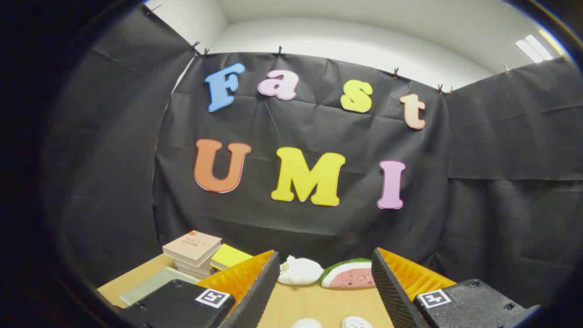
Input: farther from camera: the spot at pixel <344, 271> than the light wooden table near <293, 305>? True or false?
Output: True.
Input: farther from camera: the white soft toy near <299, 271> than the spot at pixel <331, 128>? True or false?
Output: False.
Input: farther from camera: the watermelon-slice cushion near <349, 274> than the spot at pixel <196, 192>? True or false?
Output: False.
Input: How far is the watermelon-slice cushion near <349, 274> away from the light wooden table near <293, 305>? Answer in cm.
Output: About 25.7 centimetres.
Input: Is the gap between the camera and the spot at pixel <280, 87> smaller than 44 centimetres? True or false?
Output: False.
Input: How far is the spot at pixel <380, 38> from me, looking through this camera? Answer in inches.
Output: About 44.4 inches.
